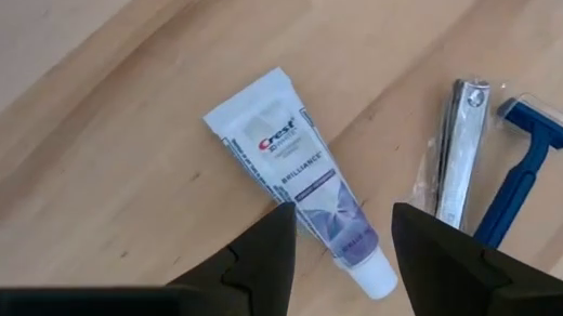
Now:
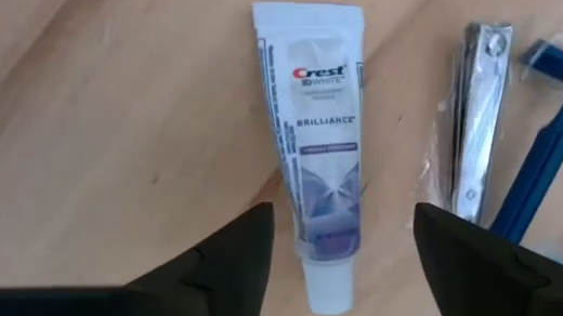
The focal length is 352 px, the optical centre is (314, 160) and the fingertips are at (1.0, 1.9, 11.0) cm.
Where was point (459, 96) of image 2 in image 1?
[445, 136]
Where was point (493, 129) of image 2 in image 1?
[471, 164]
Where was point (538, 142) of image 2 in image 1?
[508, 178]
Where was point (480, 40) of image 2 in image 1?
[463, 94]
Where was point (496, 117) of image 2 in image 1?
[474, 155]
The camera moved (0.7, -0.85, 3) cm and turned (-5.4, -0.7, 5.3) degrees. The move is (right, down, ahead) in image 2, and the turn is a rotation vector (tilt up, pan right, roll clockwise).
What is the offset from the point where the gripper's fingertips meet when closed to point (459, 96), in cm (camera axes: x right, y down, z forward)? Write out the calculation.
Match in image 1: (445, 136)
Lens distortion: small
With the camera's turn undone = (445, 136) rotated by (5.4, 0.7, -5.3) degrees = (447, 90)
Parallax in x = 447 - 459 = -12 px
Pixels from centre = 447 - 314 = 133 px
Depth = (focal length * move right - pixels from centre * move ahead) / parallax = (352 * 0.7 - 133 * 3) / (-12) = (246.4 - 399) / (-12) = -152.6 / (-12) = 12.7 cm
Right of the camera = (x - centre x) * depth / focal length = (459 - 314) * 12.7 / 352 = 5.2 cm
Down from the camera = (y - centre y) * depth / focal length = (96 - 160) * 12.7 / 352 = -2.3 cm
Offset = (right, down, depth) - fingertips = (5.2, -2.3, 12.7) - (1.0, 1.9, 11.0) = (4.2, -4.2, 1.7) cm
Between the fingers? no
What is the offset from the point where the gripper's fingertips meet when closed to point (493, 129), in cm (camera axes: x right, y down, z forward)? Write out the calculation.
Match in image 1: (471, 164)
Lens distortion: small
With the camera's turn undone = (471, 164) rotated by (5.4, 0.7, -5.3) degrees = (475, 116)
Parallax in x = 475 - 493 = -18 px
Pixels from centre = 475 - 314 = 161 px
Depth = (focal length * move right - pixels from centre * move ahead) / parallax = (352 * 0.7 - 161 * 3) / (-18) = (246.4 - 483) / (-18) = -236.6 / (-18) = 13.1 cm
Right of the camera = (x - centre x) * depth / focal length = (493 - 314) * 13.1 / 352 = 6.7 cm
Down from the camera = (y - centre y) * depth / focal length = (129 - 160) * 13.1 / 352 = -1.2 cm
Offset = (right, down, depth) - fingertips = (6.7, -1.2, 13.1) - (1.0, 1.9, 11.0) = (5.7, -3.1, 2.1) cm
Between the fingers? no
